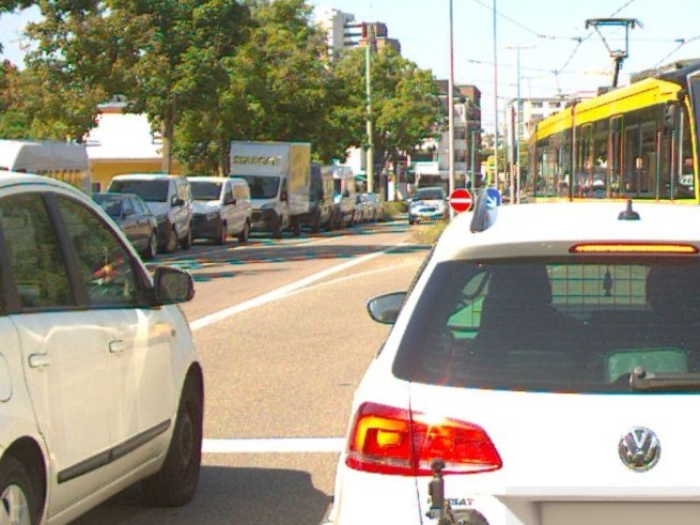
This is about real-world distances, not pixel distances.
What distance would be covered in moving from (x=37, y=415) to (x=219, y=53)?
170 ft

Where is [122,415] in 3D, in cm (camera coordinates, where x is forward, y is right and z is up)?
(718, -90, -58)

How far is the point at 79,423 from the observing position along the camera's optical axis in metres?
6.50

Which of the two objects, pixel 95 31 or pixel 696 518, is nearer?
pixel 696 518

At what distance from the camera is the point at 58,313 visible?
6563mm

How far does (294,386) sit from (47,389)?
287 inches

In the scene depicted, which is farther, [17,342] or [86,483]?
[86,483]

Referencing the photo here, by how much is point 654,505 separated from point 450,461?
1.86 ft

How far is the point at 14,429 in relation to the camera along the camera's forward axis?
585 cm

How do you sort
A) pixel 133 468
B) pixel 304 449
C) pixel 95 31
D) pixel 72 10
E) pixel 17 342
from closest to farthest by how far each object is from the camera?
1. pixel 17 342
2. pixel 133 468
3. pixel 304 449
4. pixel 72 10
5. pixel 95 31

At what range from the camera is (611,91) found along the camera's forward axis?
38354 millimetres

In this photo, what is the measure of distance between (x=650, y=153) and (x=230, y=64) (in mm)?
26971

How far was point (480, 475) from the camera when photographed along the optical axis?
4.71 meters

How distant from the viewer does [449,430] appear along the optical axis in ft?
17.0

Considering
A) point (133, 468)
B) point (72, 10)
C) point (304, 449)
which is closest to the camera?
point (133, 468)

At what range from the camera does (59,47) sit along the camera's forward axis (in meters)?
46.3

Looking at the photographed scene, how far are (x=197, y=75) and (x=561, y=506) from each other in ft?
170

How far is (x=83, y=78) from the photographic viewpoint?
4729cm

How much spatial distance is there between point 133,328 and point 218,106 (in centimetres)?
5785

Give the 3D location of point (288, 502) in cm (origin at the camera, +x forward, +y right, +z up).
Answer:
(850, -29, -110)

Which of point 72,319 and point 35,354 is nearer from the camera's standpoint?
point 35,354

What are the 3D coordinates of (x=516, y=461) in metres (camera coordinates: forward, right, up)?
(4.66, 0.45, -0.51)

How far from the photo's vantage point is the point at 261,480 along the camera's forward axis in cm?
917
